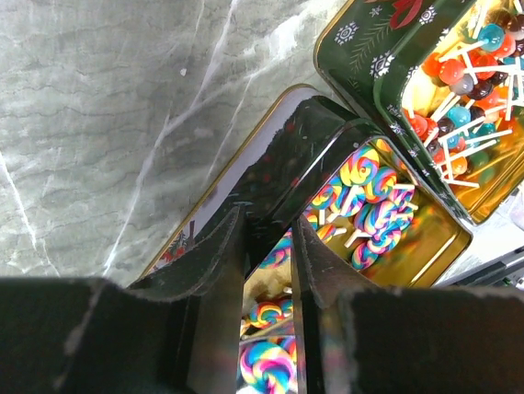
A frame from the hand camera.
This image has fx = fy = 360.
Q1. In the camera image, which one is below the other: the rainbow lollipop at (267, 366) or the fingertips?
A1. The rainbow lollipop at (267, 366) appears below the fingertips in the camera image.

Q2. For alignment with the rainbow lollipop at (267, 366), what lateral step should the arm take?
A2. Around 0.6 centimeters left.

